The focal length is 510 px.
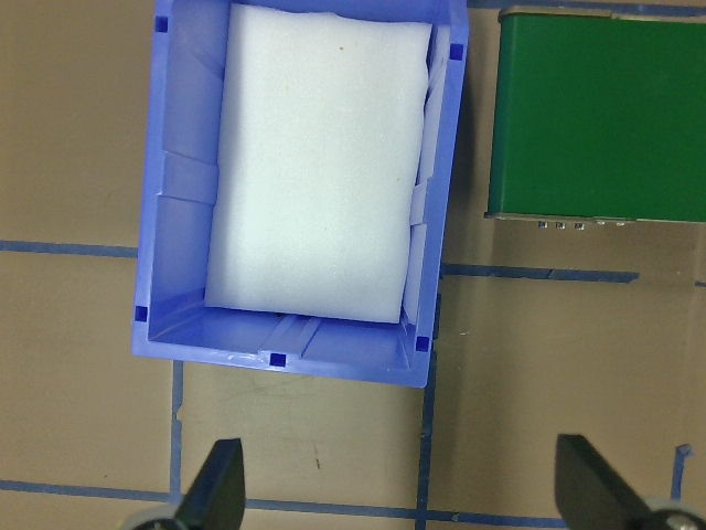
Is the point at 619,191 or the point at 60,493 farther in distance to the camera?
the point at 60,493

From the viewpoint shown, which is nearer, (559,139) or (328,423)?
(559,139)

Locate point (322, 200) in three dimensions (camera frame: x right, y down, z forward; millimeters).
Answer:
(-29, -55, 431)

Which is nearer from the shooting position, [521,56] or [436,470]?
[521,56]

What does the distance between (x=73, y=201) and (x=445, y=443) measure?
0.414 metres

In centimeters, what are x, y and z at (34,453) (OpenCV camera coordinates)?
(-31.6, 18.4, 49.8)

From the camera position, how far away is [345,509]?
488mm

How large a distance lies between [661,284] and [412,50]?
301 millimetres

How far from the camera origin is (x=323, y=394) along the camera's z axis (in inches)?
18.88

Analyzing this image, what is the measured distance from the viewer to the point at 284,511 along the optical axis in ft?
1.613

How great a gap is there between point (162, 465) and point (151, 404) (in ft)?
0.199

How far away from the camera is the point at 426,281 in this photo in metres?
0.333

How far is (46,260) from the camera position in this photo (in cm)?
48.1

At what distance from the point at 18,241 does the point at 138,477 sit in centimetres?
25.3

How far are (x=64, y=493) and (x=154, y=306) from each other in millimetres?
290

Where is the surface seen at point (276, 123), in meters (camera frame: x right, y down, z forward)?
(-0.068, -0.119, 0.428)

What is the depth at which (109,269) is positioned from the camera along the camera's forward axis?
479 millimetres

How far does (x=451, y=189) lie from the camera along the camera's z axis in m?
0.459

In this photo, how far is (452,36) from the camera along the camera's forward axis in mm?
318

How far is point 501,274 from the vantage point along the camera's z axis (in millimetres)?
463

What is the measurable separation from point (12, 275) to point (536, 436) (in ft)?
1.694

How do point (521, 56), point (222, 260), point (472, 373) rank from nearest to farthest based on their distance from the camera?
1. point (521, 56)
2. point (222, 260)
3. point (472, 373)

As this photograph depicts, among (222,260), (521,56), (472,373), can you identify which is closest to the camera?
(521,56)
